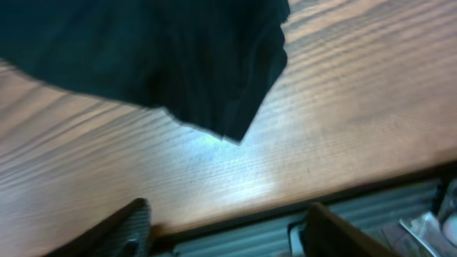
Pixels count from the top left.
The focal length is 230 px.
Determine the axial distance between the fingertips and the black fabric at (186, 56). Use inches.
4 inches
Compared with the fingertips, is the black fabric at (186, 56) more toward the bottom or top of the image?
Top
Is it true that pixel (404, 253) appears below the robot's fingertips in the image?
Yes
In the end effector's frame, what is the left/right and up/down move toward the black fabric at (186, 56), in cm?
Left: 3 centimeters, up: 5 centimeters
